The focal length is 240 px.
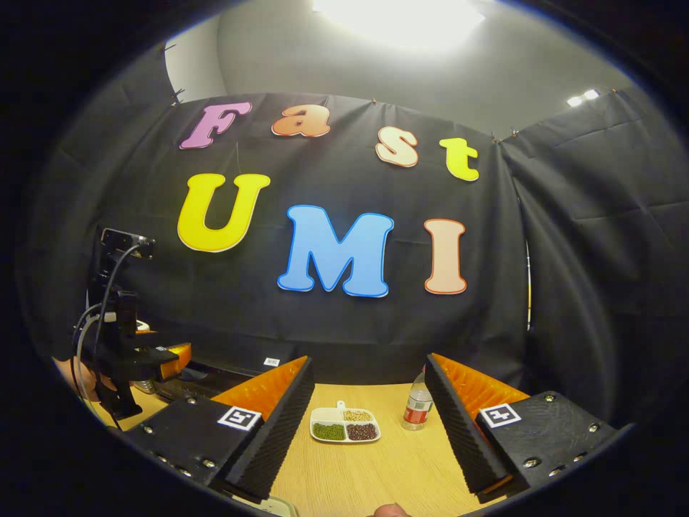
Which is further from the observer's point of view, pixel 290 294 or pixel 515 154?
pixel 515 154

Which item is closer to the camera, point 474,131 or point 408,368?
point 408,368

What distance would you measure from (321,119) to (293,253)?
617 millimetres

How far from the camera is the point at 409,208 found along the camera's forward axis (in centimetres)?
73.1

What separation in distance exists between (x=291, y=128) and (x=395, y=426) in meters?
1.112

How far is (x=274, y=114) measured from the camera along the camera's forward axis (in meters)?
0.723

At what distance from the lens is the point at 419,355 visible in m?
0.667

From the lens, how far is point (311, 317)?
637 millimetres

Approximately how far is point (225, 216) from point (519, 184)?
1.213m

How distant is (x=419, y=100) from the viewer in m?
0.906

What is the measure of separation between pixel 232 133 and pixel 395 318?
958 mm

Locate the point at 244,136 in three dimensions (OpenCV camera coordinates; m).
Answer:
(-0.386, -0.513, 0.684)

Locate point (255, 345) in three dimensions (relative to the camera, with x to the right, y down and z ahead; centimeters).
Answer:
(-21.8, 23.4, 48.6)

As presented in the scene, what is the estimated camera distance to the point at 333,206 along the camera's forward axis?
0.687 metres

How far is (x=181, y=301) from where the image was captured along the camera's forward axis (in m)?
0.588

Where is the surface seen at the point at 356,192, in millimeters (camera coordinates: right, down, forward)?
(35, -242, 709)

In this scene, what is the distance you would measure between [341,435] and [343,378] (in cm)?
27.4

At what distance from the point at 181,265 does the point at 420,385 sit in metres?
0.766

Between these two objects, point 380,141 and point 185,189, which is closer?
point 185,189

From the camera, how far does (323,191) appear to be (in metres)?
0.691

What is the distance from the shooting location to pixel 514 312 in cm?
69.7
